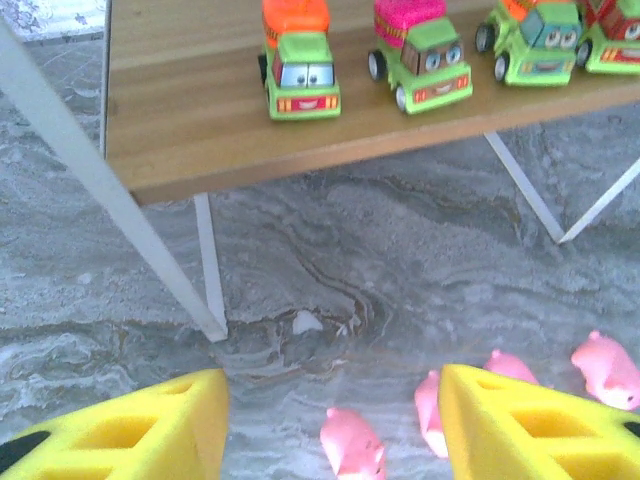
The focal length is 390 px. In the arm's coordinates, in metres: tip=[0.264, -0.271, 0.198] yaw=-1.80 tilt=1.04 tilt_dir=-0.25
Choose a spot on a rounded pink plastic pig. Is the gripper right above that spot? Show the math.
Rounded pink plastic pig: pixel (354, 450)
Going straight down, the gripper lands at: (320, 458)
Gap right in the picture ≈ 0.019 m
Gap up in the picture ≈ 0.002 m
Picture right, in the arm's axes = (cos(yaw), sin(yaw)) = (cos(-1.80), sin(-1.80)) = (-0.227, -0.974)
Picture up, in the arm's axes = (-sin(yaw), cos(yaw)) = (0.974, -0.227)
Move = gap right × picture right + gap up × picture up = 0.019 × (-0.227, -0.974) + 0.002 × (0.974, -0.227) = (-0.002, -0.019) m
New position = tip + move = (0.264, -0.271) + (-0.002, -0.019) = (0.262, -0.290) m
Distance to move = √((-0.002)² + (-0.019)²) = 0.019 m
Lined up (within 0.02 m)? 0.019 < 0.02, so yes
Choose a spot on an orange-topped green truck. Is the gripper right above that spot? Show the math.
Orange-topped green truck: pixel (301, 85)
Going straight down, the gripper lands at: (320, 458)
Gap right in the picture ≈ -0.012 m
Gap up in the picture ≈ 0.111 m
Picture right, in the arm's axes = (cos(yaw), sin(yaw)) = (cos(-1.80), sin(-1.80)) = (-0.227, -0.974)
Picture up, in the arm's axes = (-sin(yaw), cos(yaw)) = (0.974, -0.227)
Move = gap right × picture right + gap up × picture up = -0.012 × (-0.227, -0.974) + 0.111 × (0.974, -0.227) = (0.111, -0.014) m
New position = tip + move = (0.264, -0.271) + (0.111, -0.014) = (0.375, -0.285) m
Distance to move = √(0.111² + (-0.014)²) = 0.112 m
Lined up (within 0.02 m)? 0.112 ≥ 0.02, so no
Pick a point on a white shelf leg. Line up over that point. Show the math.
White shelf leg: pixel (25, 85)
Going straight down, the gripper lands at: (320, 458)
Gap right in the picture ≈ -0.083 m
Gap up in the picture ≈ 0.069 m
Picture right, in the arm's axes = (cos(yaw), sin(yaw)) = (cos(-1.80), sin(-1.80)) = (-0.227, -0.974)
Picture up, in the arm's axes = (-sin(yaw), cos(yaw)) = (0.974, -0.227)
Move = gap right × picture right + gap up × picture up = -0.083 × (-0.227, -0.974) + 0.069 × (0.974, -0.227) = (0.086, 0.065) m
New position = tip + move = (0.264, -0.271) + (0.086, 0.065) = (0.350, -0.206) m
Distance to move = √(0.086² + 0.065²) = 0.108 m
Already lined up (within 0.02 m)? 0.108 ≥ 0.02, so no
